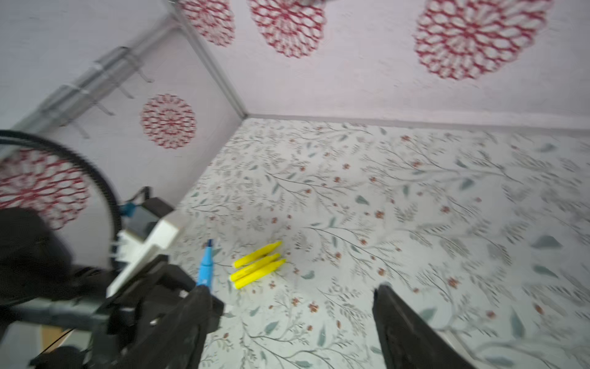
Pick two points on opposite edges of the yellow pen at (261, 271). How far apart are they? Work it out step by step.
True size ≈ 11.8 cm
Opposite edges: (234, 286), (285, 260)
Size in the image = √((285 - 234)² + (286 - 260)²) = 57 px
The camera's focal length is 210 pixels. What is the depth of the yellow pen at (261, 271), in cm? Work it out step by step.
Depth = focal length × true size / size in the image = 210 × 11.8 / 57 = 43.5 cm
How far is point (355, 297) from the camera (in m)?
0.346
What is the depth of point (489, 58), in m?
0.369
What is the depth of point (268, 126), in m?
0.755
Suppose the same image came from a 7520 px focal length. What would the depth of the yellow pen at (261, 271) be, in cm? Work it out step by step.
Depth = focal length × true size / size in the image = 7520 × 11.8 / 57 = 1556.8 cm
